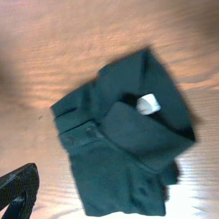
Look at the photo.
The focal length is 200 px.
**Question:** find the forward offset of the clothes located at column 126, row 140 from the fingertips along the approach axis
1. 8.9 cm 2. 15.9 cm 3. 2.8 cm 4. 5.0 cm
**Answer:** 2

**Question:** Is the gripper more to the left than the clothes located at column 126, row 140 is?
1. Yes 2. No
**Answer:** 2

